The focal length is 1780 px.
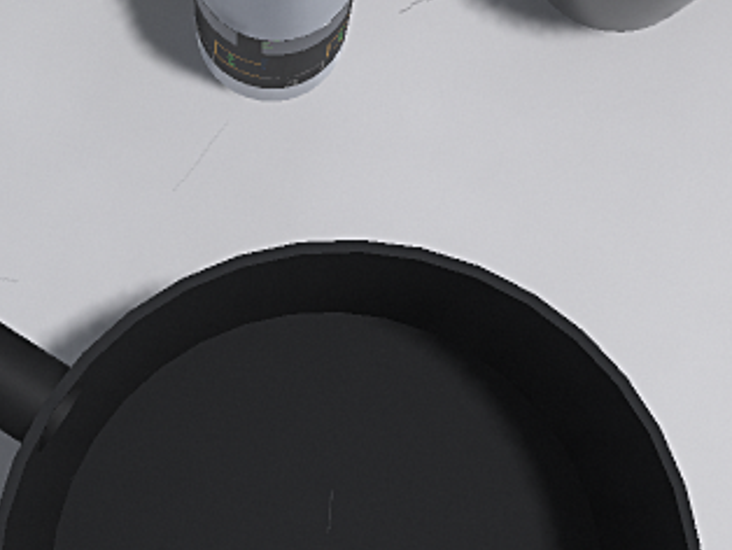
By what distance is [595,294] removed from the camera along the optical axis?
52.8 centimetres

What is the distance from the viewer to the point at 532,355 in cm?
47.1

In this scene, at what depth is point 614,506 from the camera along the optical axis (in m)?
0.486

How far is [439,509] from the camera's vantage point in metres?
0.511

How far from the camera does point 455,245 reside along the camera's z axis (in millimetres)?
527

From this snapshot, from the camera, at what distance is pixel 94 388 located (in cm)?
44.8
